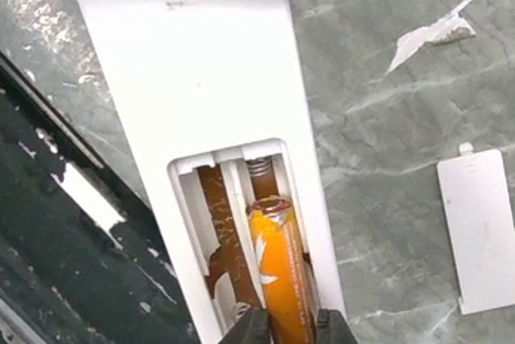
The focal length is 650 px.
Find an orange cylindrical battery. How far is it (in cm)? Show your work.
Pixel: (282, 271)
Edges: (264, 297), (313, 287)
Apparent size = √((313 - 264)² + (297 - 287)²) = 50 px
Actual size ≈ 1.1 cm
Depth = focal length · actual size / apparent size = 650 · 1.1 / 50 = 14.3 cm
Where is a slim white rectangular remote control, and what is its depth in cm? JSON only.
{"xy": [179, 61], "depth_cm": 11.4}
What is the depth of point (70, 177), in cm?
24.8
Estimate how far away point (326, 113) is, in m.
0.237
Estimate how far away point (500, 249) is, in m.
0.244
